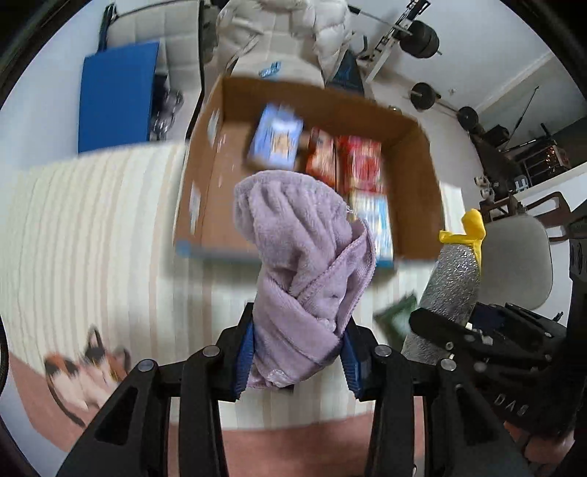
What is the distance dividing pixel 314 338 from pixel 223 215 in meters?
0.253

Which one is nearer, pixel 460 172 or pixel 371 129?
pixel 371 129

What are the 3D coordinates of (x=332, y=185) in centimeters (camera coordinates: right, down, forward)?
(5.9, -9.8, 33.8)

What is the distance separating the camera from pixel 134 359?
0.794 feet

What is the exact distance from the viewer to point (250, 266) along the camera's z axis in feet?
1.013

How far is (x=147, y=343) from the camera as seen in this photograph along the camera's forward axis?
9.97 inches

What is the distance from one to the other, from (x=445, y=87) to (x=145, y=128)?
256.6 cm

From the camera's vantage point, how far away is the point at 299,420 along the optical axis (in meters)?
0.280

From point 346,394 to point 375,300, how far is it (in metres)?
0.164

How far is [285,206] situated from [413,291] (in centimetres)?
36.8

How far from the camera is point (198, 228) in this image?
27.1 cm

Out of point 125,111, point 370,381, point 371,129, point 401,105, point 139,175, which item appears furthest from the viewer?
point 401,105

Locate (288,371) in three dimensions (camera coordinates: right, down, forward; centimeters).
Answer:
(-0.3, 6.1, 10.0)

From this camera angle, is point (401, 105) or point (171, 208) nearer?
point (171, 208)

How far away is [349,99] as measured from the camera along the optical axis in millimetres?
278

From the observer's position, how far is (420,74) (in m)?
1.420

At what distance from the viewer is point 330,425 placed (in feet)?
0.943
